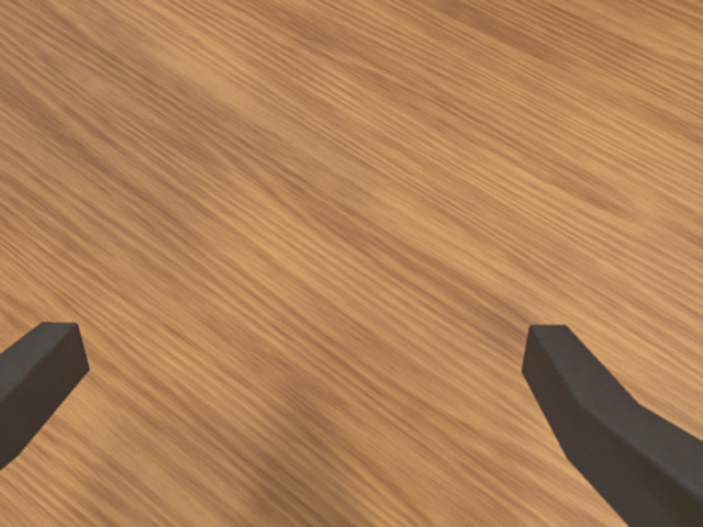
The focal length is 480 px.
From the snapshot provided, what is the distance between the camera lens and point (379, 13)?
0.677 feet

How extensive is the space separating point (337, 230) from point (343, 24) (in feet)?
0.31

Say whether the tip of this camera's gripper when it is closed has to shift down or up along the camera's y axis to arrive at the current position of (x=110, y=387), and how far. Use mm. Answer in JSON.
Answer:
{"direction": "down", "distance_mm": 20}

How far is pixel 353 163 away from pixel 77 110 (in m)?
0.11

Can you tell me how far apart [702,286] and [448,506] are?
0.11 metres

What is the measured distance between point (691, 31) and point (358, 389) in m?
0.21

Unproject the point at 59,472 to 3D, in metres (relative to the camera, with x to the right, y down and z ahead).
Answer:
(-0.082, 0.059, 0.137)

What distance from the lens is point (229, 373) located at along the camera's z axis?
0.15 meters

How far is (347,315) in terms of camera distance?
15.6 cm

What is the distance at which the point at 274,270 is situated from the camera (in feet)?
0.53

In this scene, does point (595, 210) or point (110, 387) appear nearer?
point (110, 387)

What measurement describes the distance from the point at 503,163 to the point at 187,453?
5.68 inches

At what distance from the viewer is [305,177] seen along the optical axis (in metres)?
0.17

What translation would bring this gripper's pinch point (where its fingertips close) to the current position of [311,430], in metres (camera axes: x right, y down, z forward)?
(-0.002, 0.032, 0.043)

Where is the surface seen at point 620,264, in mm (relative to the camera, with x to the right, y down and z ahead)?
(92, 0, 165)

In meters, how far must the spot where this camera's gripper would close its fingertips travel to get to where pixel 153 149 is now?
0.12

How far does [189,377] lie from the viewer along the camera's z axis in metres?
0.15

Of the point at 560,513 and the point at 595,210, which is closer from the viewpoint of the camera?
the point at 560,513

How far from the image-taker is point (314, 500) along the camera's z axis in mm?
136

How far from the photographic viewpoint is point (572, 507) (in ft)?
0.45

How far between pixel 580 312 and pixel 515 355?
0.03 metres

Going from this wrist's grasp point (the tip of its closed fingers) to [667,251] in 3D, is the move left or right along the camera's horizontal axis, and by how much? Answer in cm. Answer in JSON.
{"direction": "right", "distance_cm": 11.9}

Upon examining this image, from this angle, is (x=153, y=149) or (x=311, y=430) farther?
(x=153, y=149)

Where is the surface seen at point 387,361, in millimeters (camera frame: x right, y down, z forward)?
(11, 31, 151)

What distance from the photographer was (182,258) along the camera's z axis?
0.16 m
